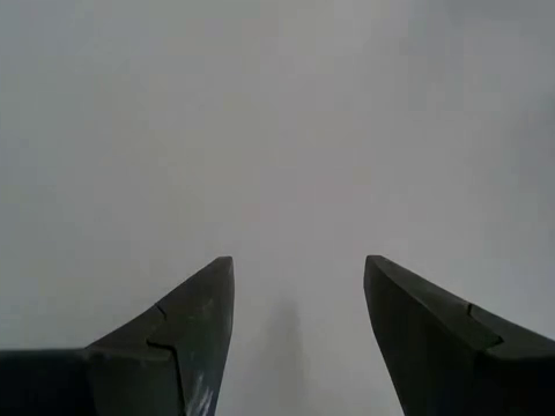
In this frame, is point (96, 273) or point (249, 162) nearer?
point (96, 273)

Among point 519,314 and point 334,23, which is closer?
point 519,314

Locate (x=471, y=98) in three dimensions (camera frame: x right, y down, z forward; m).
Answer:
(0.109, -0.062, 0.216)

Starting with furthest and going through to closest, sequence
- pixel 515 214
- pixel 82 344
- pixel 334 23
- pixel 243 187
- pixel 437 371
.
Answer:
pixel 334 23 > pixel 515 214 > pixel 243 187 > pixel 82 344 > pixel 437 371

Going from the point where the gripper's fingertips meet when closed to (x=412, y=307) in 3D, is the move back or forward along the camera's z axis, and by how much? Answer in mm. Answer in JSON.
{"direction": "back", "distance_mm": 30}

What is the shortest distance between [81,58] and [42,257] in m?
0.100

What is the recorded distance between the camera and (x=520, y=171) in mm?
204

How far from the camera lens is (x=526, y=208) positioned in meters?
0.197

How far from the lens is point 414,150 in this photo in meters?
0.197

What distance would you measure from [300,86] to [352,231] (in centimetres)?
8.1

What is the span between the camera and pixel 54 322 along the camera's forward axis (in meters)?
0.140

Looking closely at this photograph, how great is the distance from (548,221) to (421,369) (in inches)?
6.49

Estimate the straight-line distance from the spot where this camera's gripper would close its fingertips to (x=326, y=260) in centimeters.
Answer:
6.0

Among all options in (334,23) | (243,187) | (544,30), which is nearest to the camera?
(243,187)

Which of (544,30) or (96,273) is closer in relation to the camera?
(96,273)

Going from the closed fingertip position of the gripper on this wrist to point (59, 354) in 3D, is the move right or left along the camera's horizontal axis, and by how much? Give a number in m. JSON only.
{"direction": "left", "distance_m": 0.028}

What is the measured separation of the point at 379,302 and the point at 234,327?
7.4 cm

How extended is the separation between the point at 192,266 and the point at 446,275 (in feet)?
0.378

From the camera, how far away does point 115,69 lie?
0.182 metres

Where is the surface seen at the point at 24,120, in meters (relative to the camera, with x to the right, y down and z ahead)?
(-0.114, -0.039, 0.165)

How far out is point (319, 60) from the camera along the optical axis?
0.206m

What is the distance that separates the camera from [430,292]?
8.2 cm

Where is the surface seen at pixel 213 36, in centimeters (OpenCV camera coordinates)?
(-3.4, -9.2, 20.0)

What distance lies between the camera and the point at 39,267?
0.146 metres

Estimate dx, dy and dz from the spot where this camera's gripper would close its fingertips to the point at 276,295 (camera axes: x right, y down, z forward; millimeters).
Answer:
(-7, 17, 49)

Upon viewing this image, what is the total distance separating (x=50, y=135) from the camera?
0.541 feet

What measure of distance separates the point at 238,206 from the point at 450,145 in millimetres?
118
